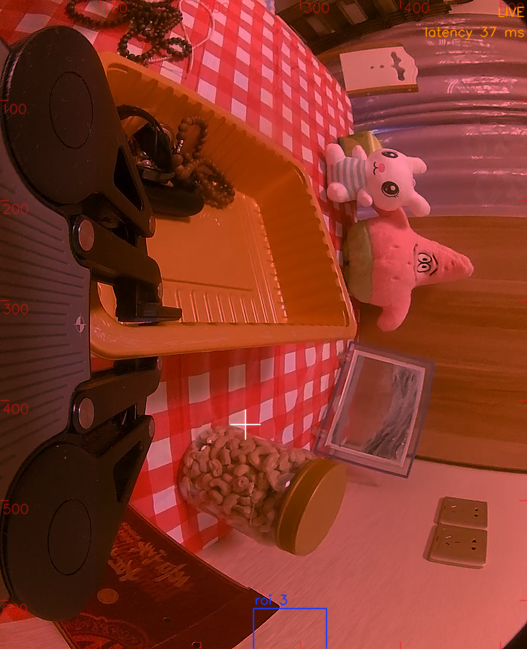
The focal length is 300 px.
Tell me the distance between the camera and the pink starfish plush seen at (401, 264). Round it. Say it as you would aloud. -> Forty-four centimetres.
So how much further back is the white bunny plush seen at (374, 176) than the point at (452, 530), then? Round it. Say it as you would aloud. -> Fourteen centimetres.
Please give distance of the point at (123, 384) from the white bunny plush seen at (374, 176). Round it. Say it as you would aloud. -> Forty-eight centimetres.
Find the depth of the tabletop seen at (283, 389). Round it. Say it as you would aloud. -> Thirty-nine centimetres.
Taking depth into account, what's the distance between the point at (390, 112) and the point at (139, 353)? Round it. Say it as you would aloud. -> One hundred seventy-five centimetres.
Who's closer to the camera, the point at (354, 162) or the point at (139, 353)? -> The point at (139, 353).
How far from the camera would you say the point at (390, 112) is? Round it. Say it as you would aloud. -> One hundred eighteen centimetres.
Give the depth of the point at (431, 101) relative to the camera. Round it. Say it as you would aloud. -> One hundred two centimetres.
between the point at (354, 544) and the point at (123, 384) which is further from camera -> The point at (354, 544).
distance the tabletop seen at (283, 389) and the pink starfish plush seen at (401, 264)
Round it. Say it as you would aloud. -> Twenty-eight centimetres.
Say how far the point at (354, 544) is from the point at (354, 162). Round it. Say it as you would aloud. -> Fifty-seven centimetres.
